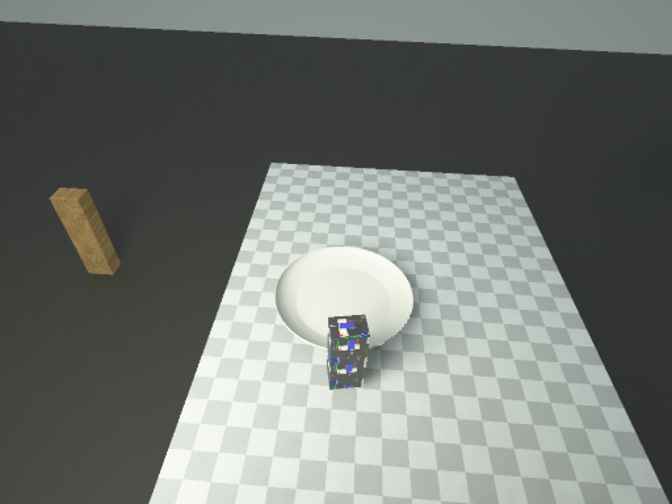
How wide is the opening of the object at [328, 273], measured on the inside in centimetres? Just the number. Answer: 23.0
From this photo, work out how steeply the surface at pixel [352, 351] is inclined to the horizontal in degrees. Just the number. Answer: 90
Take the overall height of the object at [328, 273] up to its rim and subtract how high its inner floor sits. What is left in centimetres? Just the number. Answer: 2.1
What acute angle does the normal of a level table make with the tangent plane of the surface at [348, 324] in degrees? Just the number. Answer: 90
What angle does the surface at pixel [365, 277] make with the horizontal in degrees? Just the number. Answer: 2
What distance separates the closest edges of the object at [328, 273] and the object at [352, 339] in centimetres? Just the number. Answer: 1.0
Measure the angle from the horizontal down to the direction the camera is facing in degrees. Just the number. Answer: 42
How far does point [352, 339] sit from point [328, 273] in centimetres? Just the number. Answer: 25.5
